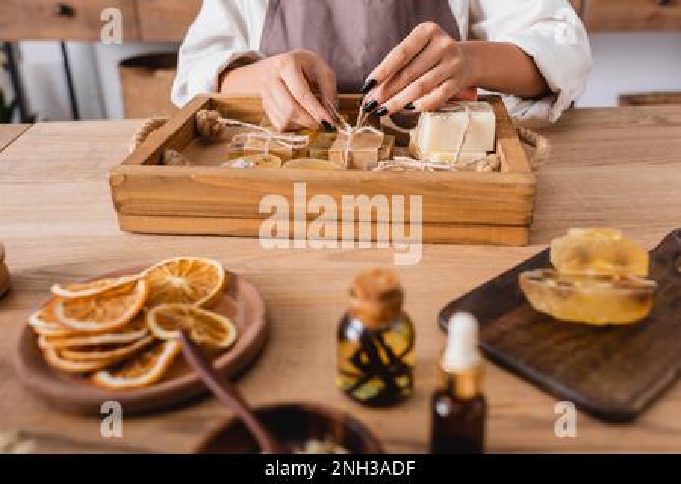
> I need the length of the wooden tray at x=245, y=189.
37.8 cm
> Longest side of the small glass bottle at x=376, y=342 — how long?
9.0 cm
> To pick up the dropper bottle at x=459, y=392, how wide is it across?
2.9 cm
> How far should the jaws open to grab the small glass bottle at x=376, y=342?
5.0 cm
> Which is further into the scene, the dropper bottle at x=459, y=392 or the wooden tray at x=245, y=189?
the wooden tray
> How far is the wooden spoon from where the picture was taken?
63.3 cm
